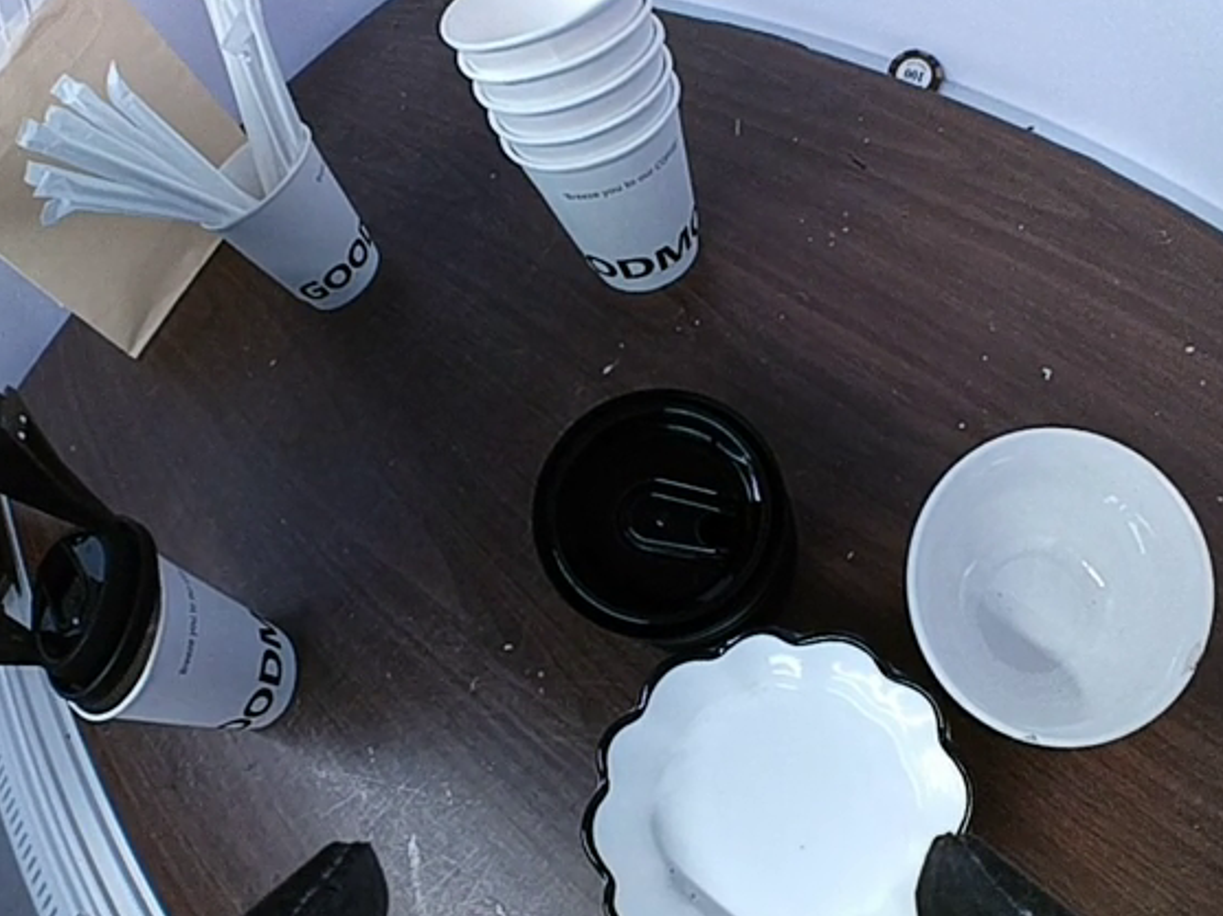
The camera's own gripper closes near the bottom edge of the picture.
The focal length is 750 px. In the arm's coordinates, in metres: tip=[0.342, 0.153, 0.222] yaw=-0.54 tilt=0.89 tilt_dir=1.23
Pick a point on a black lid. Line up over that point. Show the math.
Black lid: at (664, 521)
Where the gripper would land: (773, 847)
Gap right in the picture ≈ -0.028 m
Gap up in the picture ≈ 0.119 m
Picture right, in the arm's axes = (cos(yaw), sin(yaw)) = (cos(-0.54), sin(-0.54)) = (0.858, -0.514)
Picture up, in the arm's axes = (-sin(yaw), cos(yaw)) = (0.514, 0.858)
Move = gap right × picture right + gap up × picture up = -0.028 × (0.858, -0.514) + 0.119 × (0.514, 0.858) = (0.037, 0.116) m
Goal = tip + move = (0.342, 0.153) + (0.037, 0.116) = (0.379, 0.269) m
Distance to move = √(0.037² + 0.116²) = 0.122 m
Lined up before the move (within 0.02 m)? 0.122 ≥ 0.02, so no
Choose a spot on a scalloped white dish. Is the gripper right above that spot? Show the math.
Scalloped white dish: at (782, 783)
Where the gripper would land: (773, 847)
Gap right in the picture ≈ 0.004 m
Gap up in the picture ≈ 0.026 m
Picture right, in the arm's axes = (cos(yaw), sin(yaw)) = (cos(-0.54), sin(-0.54)) = (0.858, -0.514)
Picture up, in the arm's axes = (-sin(yaw), cos(yaw)) = (0.514, 0.858)
Move = gap right × picture right + gap up × picture up = 0.004 × (0.858, -0.514) + 0.026 × (0.514, 0.858) = (0.017, 0.020) m
Goal = tip + move = (0.342, 0.153) + (0.017, 0.020) = (0.359, 0.173) m
Distance to move = √(0.017² + 0.020²) = 0.026 m
Lined up (within 0.02 m)? 0.026 ≥ 0.02, so no
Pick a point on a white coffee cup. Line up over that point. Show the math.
White coffee cup: at (304, 233)
Where the gripper would land: (773, 847)
Gap right in the picture ≈ -0.243 m
Gap up in the picture ≈ 0.331 m
Picture right, in the arm's axes = (cos(yaw), sin(yaw)) = (cos(-0.54), sin(-0.54)) = (0.858, -0.514)
Picture up, in the arm's axes = (-sin(yaw), cos(yaw)) = (0.514, 0.858)
Move = gap right × picture right + gap up × picture up = -0.243 × (0.858, -0.514) + 0.331 × (0.514, 0.858) = (-0.038, 0.409) m
Goal = tip + move = (0.342, 0.153) + (-0.038, 0.409) = (0.304, 0.562) m
Distance to move = √((-0.038)² + 0.409²) = 0.411 m
Lined up before the move (within 0.02 m)? 0.411 ≥ 0.02, so no
